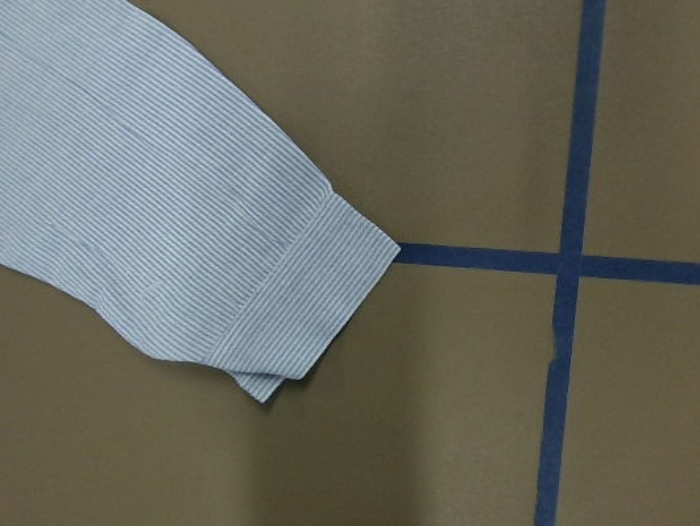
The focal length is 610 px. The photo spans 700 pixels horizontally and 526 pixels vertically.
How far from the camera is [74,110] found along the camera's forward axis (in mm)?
314

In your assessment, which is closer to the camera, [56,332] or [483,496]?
[483,496]

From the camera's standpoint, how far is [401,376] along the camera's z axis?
0.298 m

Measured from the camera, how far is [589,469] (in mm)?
286

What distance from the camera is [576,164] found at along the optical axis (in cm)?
28.2

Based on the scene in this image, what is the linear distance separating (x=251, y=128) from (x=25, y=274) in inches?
5.81

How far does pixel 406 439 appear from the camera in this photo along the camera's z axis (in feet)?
0.978

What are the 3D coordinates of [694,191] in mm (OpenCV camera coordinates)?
(153, -32, 276)

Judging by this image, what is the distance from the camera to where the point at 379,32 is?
29.3 cm

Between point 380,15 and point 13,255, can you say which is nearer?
point 380,15

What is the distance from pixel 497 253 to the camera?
0.947 feet

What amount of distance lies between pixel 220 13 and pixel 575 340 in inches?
9.21

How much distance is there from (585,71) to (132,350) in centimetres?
26.1

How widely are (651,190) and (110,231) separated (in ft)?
0.861

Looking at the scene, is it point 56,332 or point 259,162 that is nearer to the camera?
point 259,162

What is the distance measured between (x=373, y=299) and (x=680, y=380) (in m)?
0.144

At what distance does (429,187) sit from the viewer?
292 mm

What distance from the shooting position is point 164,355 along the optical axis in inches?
11.71

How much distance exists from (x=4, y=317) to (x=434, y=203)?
0.237 m

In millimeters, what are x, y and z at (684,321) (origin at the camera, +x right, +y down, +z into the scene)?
(151, 26, 278)

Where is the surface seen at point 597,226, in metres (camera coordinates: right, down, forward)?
(0.113, -0.017, 0.282)
